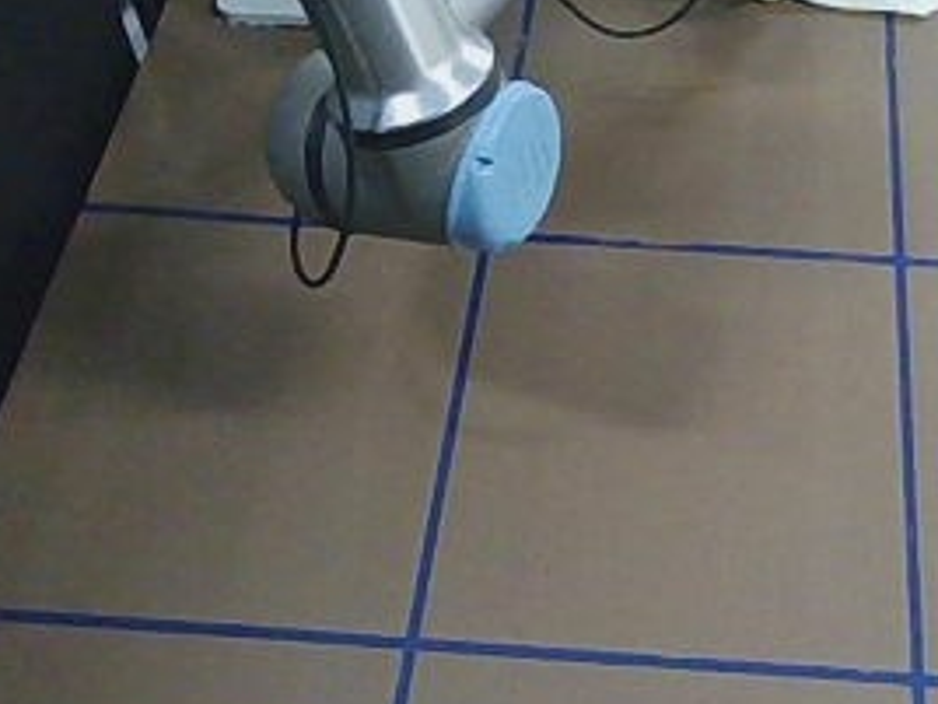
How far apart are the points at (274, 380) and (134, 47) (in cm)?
49.4
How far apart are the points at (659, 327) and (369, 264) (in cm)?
28.5
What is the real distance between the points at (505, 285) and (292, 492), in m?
0.271
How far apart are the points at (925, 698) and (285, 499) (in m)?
0.546
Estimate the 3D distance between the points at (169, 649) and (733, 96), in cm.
75.1
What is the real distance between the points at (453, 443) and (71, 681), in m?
0.346
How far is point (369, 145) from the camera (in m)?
0.828
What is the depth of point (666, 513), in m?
1.085
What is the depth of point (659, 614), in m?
1.030
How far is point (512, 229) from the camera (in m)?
0.875
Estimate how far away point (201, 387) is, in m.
1.155
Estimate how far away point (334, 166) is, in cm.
87.9
